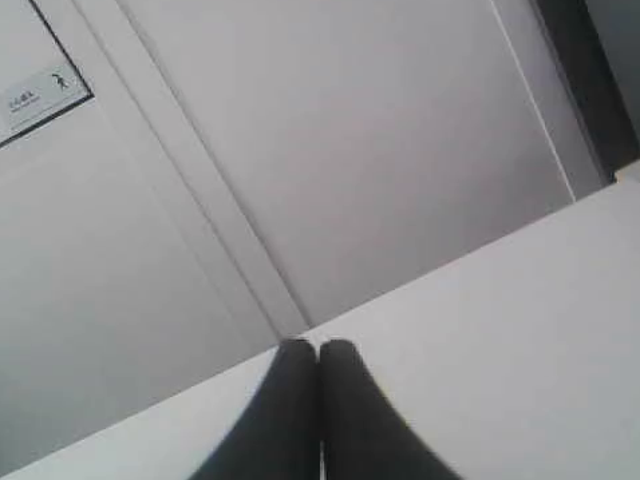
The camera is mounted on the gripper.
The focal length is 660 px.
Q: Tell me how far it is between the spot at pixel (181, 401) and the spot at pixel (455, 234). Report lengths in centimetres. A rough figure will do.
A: I get 64 centimetres.
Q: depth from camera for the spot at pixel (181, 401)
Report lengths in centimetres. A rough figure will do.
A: The camera is 80 centimetres from the spot at pixel (181, 401).
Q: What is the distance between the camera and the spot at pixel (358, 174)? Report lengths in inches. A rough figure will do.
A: The spot at pixel (358, 174) sits about 47 inches away.
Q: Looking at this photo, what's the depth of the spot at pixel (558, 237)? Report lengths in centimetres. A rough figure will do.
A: Its depth is about 78 centimetres.
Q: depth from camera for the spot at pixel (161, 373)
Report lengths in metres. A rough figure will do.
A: Roughly 1.27 metres from the viewpoint.
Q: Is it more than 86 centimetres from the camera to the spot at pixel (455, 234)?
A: Yes.
